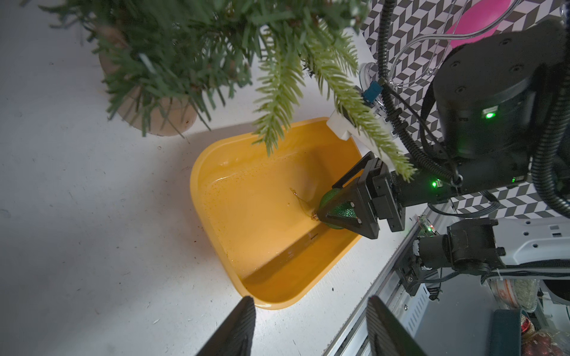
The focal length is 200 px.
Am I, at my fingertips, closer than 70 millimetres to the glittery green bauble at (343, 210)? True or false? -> False.
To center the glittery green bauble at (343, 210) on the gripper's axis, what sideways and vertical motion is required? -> 59 millimetres right, 51 millimetres down.
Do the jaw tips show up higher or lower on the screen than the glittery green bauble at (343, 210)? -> Lower.
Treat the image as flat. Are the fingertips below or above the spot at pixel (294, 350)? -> Above.
